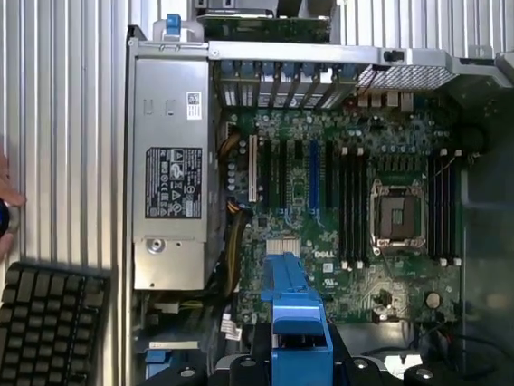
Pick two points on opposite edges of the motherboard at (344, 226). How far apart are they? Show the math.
True size ≈ 28.9 cm
Opposite edges: (342, 110), (347, 323)
Size in the image = √((347 - 342)² + (323 - 110)²) = 213 px
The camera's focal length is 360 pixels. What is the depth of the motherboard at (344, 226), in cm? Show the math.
Depth = focal length × true size / size in the image = 360 × 28.9 / 213 = 48.8 cm
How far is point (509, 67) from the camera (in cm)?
34.8
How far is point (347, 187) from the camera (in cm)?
48.1
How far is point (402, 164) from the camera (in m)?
0.483
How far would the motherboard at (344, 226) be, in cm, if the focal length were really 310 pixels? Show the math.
Depth = focal length × true size / size in the image = 310 × 28.9 / 213 = 42.1 cm
